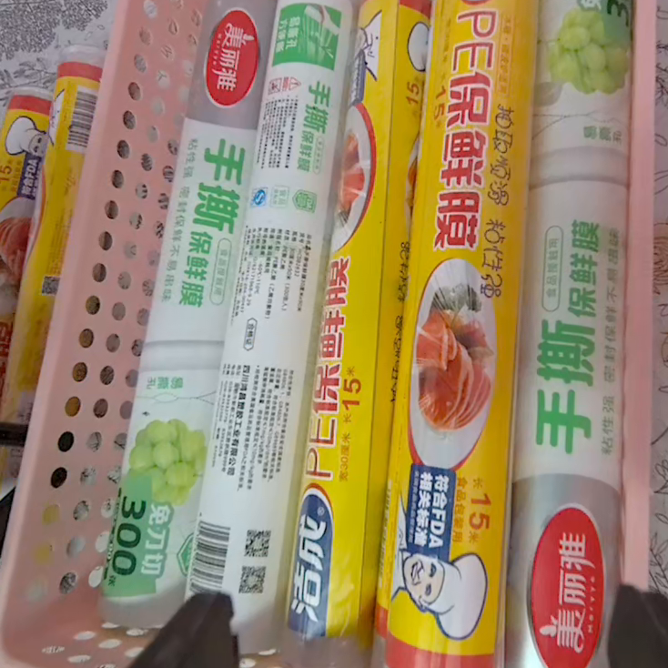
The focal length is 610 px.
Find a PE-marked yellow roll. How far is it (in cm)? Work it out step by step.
Pixel: (449, 468)
Edge pixels: (406, 300), (518, 307)
Apparent size = sqrt((518 - 406)**2 + (307 - 300)**2) = 112 px
Real size ~ 4.1 cm
Distance from the camera = focal length * real size / apparent size = 610 * 4.1 / 112 = 22.3 cm
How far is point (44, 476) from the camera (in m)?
0.26
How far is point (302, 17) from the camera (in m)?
0.31
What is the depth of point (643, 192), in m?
0.20
